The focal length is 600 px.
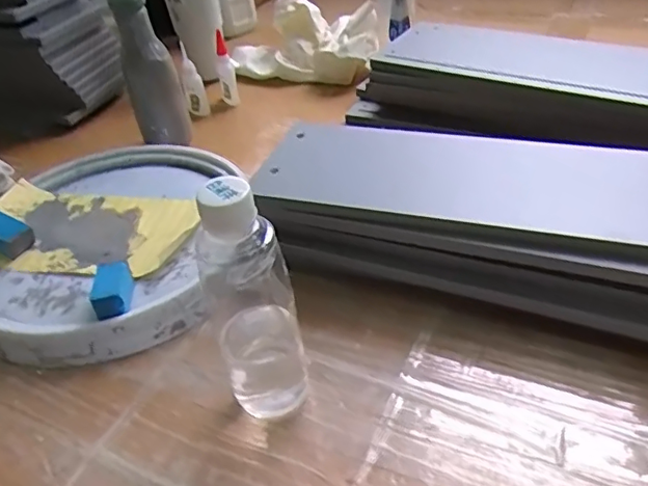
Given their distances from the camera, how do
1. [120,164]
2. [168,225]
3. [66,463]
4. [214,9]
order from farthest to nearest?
[214,9]
[120,164]
[168,225]
[66,463]

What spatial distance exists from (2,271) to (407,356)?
1.277 feet

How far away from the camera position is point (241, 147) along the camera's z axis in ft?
2.85

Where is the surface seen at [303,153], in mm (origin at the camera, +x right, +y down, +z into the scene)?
(-21, -91, 606)

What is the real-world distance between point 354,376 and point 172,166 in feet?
1.30

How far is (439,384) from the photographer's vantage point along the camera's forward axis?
1.485 ft

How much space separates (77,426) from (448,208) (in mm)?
493

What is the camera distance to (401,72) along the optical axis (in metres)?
0.74

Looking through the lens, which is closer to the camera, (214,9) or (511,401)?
(511,401)

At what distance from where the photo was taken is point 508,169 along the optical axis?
74.9 centimetres

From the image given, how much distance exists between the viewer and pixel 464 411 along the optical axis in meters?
0.43

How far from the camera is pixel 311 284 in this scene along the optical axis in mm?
518

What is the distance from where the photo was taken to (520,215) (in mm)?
774

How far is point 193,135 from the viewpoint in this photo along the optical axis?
817 millimetres

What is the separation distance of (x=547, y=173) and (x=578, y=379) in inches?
14.54

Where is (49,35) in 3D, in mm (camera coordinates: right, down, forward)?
(-345, -260, 751)

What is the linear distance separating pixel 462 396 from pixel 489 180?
0.38 m

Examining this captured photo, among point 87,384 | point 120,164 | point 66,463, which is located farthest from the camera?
point 120,164

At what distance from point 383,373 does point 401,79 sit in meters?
0.41

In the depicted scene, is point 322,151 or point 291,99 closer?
point 322,151

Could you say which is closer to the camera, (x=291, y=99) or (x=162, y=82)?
(x=162, y=82)

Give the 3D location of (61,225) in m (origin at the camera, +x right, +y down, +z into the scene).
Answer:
(-0.269, -0.018, 0.613)

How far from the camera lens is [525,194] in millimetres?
765
